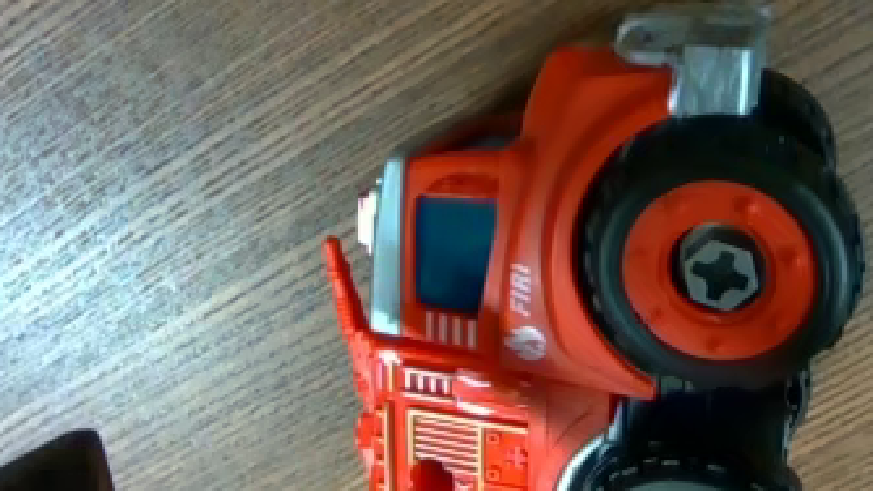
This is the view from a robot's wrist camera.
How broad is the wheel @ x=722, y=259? 32 millimeters.
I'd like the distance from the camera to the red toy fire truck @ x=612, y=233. 102 millimeters.
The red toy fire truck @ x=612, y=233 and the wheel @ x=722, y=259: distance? 13 millimeters.
